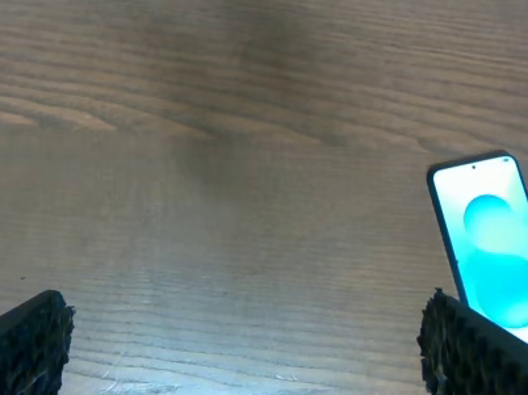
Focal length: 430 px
Prompt: What direction, left or right, puts the gripper in line with the phone?
Response: My answer: right.

Prompt: So how far away from us is the phone in this picture (centimeters)?
Response: It's about 32.1 cm away.

